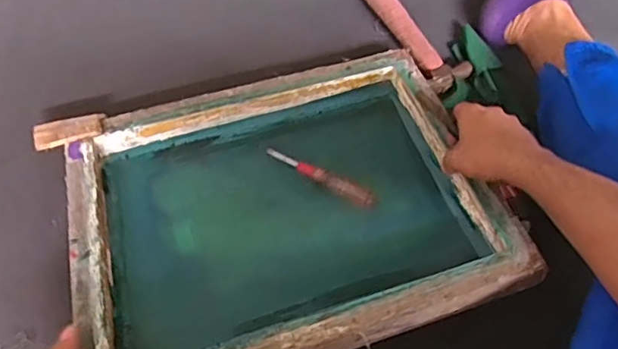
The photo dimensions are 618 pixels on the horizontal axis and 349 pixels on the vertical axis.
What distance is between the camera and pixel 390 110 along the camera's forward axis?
2.384 feet

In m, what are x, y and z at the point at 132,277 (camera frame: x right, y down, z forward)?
(-0.189, 0.109, 0.612)

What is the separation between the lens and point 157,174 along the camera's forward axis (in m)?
0.69

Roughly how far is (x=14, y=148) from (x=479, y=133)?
1.814 feet

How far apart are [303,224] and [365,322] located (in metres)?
0.15

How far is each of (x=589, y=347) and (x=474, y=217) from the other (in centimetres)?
16.8

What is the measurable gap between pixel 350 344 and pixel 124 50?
51.7cm

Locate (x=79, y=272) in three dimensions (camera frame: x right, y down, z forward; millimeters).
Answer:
(-232, 98, 579)

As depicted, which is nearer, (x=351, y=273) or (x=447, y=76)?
(x=351, y=273)

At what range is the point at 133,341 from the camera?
0.57 meters

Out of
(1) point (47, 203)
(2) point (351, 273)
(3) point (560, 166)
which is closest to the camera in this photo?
(3) point (560, 166)

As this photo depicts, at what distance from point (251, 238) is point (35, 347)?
0.26 metres

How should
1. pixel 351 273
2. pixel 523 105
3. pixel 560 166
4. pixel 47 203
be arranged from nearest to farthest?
1. pixel 560 166
2. pixel 351 273
3. pixel 47 203
4. pixel 523 105

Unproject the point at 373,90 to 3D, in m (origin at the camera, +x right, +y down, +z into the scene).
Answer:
(0.090, -0.117, 0.758)

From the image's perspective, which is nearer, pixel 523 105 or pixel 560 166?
pixel 560 166

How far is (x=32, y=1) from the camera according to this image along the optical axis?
2.534ft

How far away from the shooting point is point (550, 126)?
0.69 m

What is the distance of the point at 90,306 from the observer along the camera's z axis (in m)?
0.56

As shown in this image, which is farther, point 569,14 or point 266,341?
point 569,14

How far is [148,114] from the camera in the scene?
0.70 meters

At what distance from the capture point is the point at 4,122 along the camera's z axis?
70.7cm

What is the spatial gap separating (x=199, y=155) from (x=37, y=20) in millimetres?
307

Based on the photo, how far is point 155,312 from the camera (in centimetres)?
59.0
